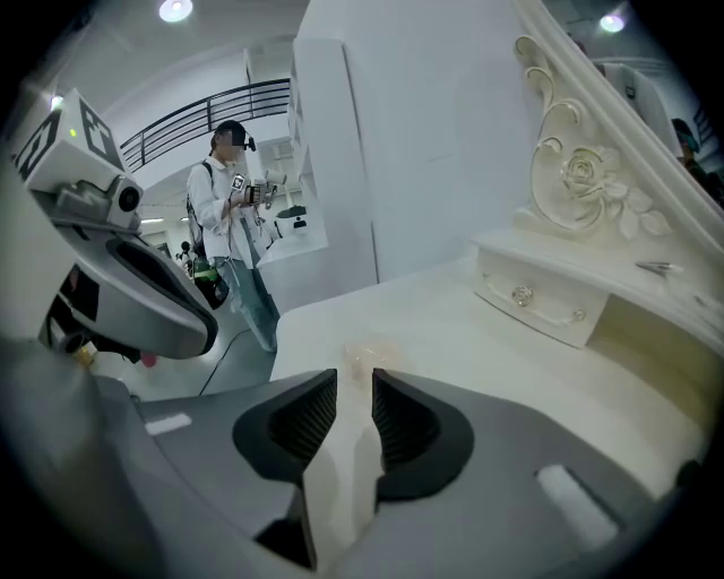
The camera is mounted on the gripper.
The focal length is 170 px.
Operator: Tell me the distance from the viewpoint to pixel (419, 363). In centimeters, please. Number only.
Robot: 15.4
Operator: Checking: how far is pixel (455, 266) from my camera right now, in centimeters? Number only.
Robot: 34.6
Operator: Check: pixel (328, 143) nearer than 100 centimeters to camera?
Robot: yes
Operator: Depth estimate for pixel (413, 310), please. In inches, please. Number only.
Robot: 9.3
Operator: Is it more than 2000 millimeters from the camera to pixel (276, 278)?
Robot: no
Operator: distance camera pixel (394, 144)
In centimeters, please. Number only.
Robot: 49.7
